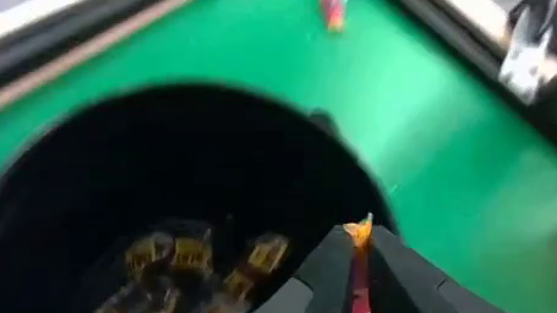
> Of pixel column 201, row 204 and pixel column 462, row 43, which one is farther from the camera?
pixel column 462, row 43
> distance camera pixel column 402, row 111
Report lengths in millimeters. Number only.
370
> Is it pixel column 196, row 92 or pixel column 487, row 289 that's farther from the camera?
pixel column 487, row 289
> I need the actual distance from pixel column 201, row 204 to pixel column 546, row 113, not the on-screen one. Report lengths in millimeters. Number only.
408
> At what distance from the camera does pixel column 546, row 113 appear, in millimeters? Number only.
422
